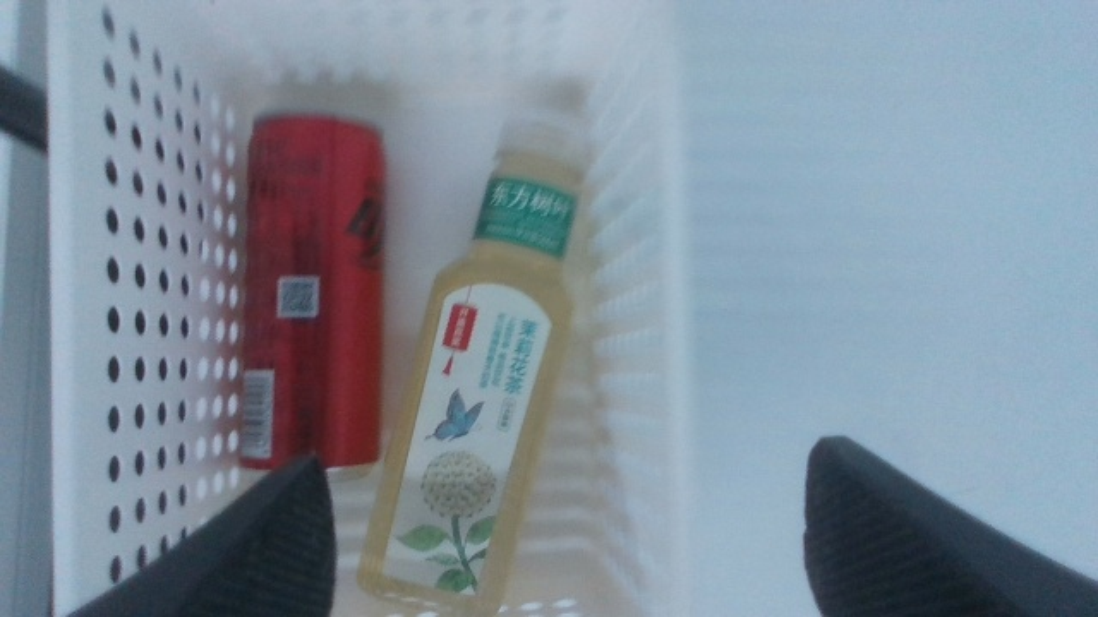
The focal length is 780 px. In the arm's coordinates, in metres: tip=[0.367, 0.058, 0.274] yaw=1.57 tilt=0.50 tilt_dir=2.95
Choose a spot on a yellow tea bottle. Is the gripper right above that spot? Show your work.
Yellow tea bottle: pixel (486, 388)
Spot straight below the gripper: (519, 452)
Gap right in the image ≈ -0.012 m
Gap up in the image ≈ 0.024 m
Image right, in the arm's axes = (cos(yaw), sin(yaw)) = (cos(1.57), sin(1.57)) = (0.001, 1.000)
Image up, in the arm's axes = (-sin(yaw), cos(yaw)) = (-1.000, 0.001)
Move = gap right * image right + gap up * image up = -0.012 * (0.001, 1.000) + 0.024 * (-1.000, 0.001) = (-0.024, -0.012) m
Target = tip + move = (0.367, 0.058) + (-0.024, -0.012) = (0.343, 0.046) m
Length of the move = sqrt((-0.024)^2 + (-0.012)^2) = 0.027 m
Lined up (within 0.02 m)? 0.027 >= 0.02, so no
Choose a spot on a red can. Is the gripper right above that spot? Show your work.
Red can: pixel (314, 283)
Spot straight below the gripper: (519, 452)
Gap right in the image ≈ -0.078 m
Gap up in the image ≈ 0.067 m
Image right, in the arm's axes = (cos(yaw), sin(yaw)) = (cos(1.57), sin(1.57)) = (0.001, 1.000)
Image up, in the arm's axes = (-sin(yaw), cos(yaw)) = (-1.000, 0.001)
Move = gap right * image right + gap up * image up = -0.078 * (0.001, 1.000) + 0.067 * (-1.000, 0.001) = (-0.067, -0.078) m
Target = tip + move = (0.367, 0.058) + (-0.067, -0.078) = (0.300, -0.020) m
Length of the move = sqrt((-0.067)^2 + (-0.078)^2) = 0.103 m
Lined up (within 0.02 m)? 0.103 >= 0.02, so no
